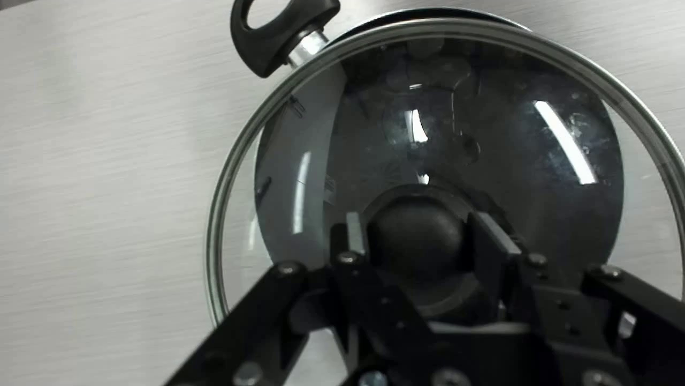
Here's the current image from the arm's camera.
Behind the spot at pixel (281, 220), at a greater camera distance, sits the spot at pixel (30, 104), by 20.8 centimeters.
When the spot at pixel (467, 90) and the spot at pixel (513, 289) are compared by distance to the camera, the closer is the spot at pixel (513, 289).
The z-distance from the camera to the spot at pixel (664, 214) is 34.0 centimeters.
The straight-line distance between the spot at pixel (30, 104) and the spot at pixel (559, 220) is 54.3 centimeters.
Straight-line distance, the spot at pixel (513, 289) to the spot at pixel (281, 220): 14.7 centimeters.
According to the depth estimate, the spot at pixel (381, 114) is 23.5 centimeters from the camera.
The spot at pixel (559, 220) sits 21.3 centimeters from the camera.
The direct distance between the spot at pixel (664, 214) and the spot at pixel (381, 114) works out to 28.3 centimeters.
